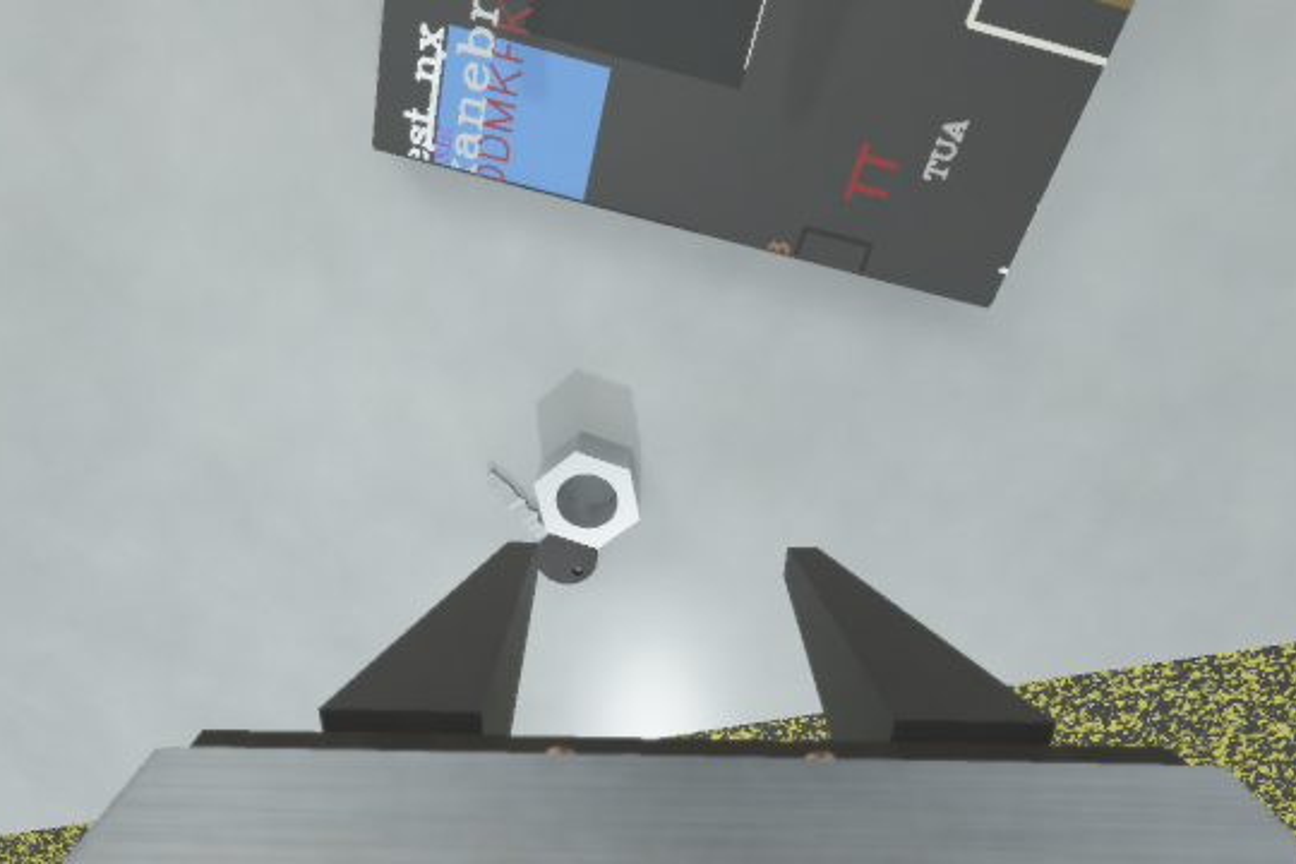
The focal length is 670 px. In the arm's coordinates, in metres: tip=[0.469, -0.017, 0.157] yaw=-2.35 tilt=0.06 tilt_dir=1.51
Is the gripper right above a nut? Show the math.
Nut: at (584, 514)
Where the gripper would land: (660, 420)
Offset right in the picture ≈ -0.026 m
Offset up in the picture ≈ -0.034 m
Picture right, in the arm's axes = (cos(yaw), sin(yaw)) = (cos(-2.35), sin(-2.35)) = (-0.703, -0.711)
Picture up, in the arm's axes = (-sin(yaw), cos(yaw)) = (0.711, -0.703)
Move = offset right * picture right + offset up * picture up = -0.026 * (-0.703, -0.711) + (-0.034) * (0.711, -0.703) = (-0.006, 0.042) m
New position = tip + move = (0.469, -0.017) + (-0.006, 0.042) = (0.463, 0.025) m
Length of the move = sqrt((-0.006)^2 + 0.042^2) = 0.042 m
Lined up (within 0.02 m)? 0.042 >= 0.02, so no
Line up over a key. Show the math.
Key: at (550, 548)
Where the gripper would land: (660, 420)
Offset right in the picture ≈ -0.038 m
Offset up in the picture ≈ -0.051 m
Picture right, in the arm's axes = (cos(yaw), sin(yaw)) = (cos(-2.35), sin(-2.35)) = (-0.703, -0.711)
Picture up, in the arm's axes = (-sin(yaw), cos(yaw)) = (0.711, -0.703)
Move = offset right * picture right + offset up * picture up = -0.038 * (-0.703, -0.711) + (-0.051) * (0.711, -0.703) = (-0.010, 0.063) m
New position = tip + move = (0.469, -0.017) + (-0.010, 0.063) = (0.459, 0.046) m
Length of the move = sqrt((-0.010)^2 + 0.063^2) = 0.064 m
Lined up to begin with (within 0.02 m)? 0.064 >= 0.02, so no
